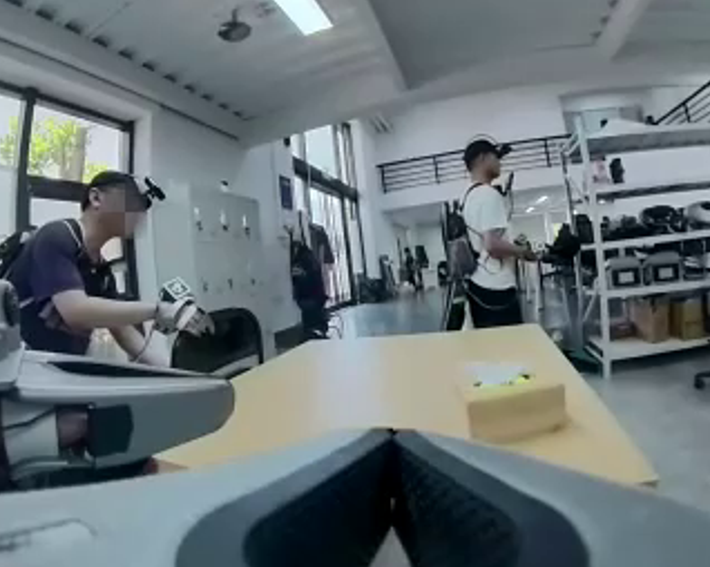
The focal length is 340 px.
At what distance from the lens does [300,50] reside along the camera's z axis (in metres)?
2.437

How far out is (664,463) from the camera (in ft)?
3.534

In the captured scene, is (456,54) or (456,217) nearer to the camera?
(456,217)

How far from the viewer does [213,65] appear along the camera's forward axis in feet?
8.093

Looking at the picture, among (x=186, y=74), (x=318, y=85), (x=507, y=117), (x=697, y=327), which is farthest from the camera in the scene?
(x=507, y=117)

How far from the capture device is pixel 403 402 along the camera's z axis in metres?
0.734

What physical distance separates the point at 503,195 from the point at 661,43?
287.8 centimetres

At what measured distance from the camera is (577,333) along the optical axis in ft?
8.180

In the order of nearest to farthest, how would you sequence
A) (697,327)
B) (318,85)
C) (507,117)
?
(697,327)
(318,85)
(507,117)

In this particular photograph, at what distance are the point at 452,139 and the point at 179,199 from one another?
4399 millimetres

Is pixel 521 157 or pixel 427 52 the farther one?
pixel 521 157

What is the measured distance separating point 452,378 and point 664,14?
11.607 feet

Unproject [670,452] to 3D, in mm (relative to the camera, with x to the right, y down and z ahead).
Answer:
(1466, 846, 1118)

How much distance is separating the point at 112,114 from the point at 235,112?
1.316 meters

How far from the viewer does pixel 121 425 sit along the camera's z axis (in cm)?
12.7

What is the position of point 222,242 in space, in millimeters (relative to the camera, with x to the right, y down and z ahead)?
(-1078, -324, 2673)

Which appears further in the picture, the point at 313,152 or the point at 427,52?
the point at 313,152

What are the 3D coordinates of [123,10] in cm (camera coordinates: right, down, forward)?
(-157.2, -172.6, 162.5)

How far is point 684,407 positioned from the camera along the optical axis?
4.540 feet

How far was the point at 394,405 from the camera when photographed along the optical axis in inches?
29.05

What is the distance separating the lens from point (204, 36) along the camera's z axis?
6.864ft

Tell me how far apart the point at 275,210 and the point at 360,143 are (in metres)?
2.061

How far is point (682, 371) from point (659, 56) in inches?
117.38
